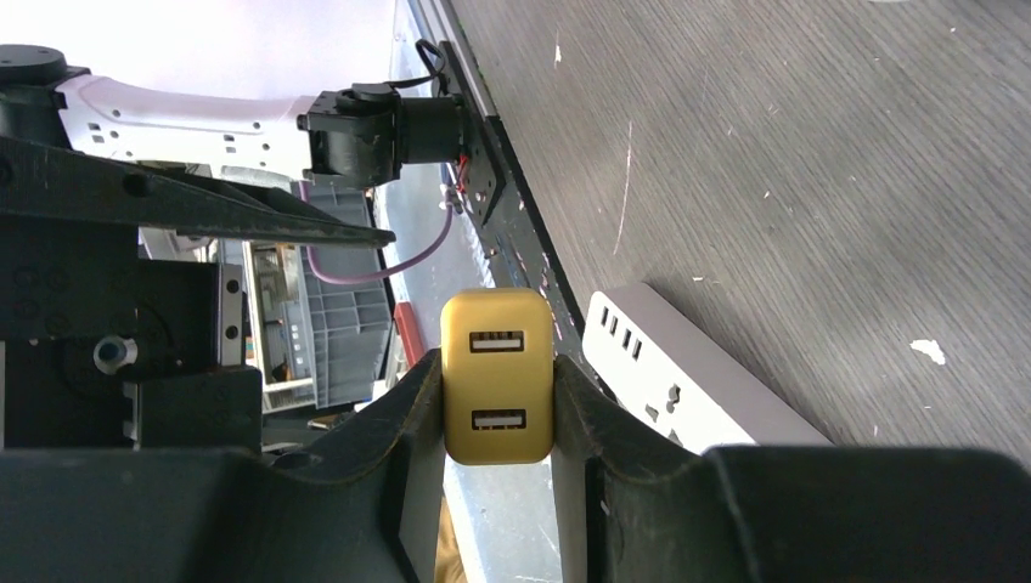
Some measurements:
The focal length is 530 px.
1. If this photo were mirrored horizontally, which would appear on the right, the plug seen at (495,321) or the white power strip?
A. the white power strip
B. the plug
B. the plug
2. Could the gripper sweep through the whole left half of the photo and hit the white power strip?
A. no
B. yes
A. no
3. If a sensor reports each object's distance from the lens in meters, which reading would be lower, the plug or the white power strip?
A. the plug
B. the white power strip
A. the plug
